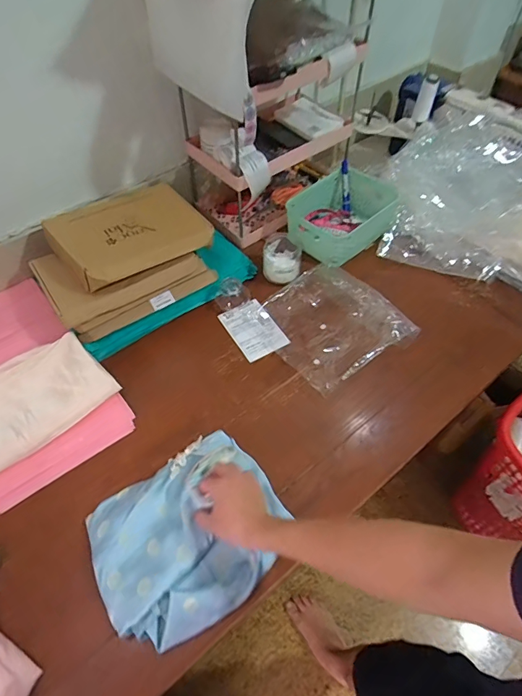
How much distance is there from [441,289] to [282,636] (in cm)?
107.8

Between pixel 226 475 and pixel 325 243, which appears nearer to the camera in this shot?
pixel 226 475

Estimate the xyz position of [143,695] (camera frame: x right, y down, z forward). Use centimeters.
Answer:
(-16.0, 47.0, 57.5)

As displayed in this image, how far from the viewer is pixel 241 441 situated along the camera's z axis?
0.790m

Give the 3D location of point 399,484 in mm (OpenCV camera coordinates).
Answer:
(473, 467, 1454)

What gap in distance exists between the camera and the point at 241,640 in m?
1.234

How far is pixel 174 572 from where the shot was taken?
629mm

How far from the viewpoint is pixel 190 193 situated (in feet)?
3.784

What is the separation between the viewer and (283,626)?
1256 millimetres

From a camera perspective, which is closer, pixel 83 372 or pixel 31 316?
pixel 83 372

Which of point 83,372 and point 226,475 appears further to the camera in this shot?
point 83,372

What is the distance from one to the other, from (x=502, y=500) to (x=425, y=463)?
392 mm

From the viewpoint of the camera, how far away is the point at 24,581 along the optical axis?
64.5 cm

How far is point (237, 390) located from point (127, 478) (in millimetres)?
260

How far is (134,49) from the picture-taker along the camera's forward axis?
87.1cm

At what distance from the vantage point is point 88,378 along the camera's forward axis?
2.657ft

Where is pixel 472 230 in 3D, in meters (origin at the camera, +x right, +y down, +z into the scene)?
(0.503, -0.279, 1.012)

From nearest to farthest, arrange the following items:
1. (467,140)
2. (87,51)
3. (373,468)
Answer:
(373,468) < (87,51) < (467,140)

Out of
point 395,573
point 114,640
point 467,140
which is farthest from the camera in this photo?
point 467,140

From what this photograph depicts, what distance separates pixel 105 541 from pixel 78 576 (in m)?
0.065

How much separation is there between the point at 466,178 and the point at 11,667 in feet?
4.234

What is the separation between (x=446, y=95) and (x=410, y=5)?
401 mm

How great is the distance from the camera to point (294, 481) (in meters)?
0.733
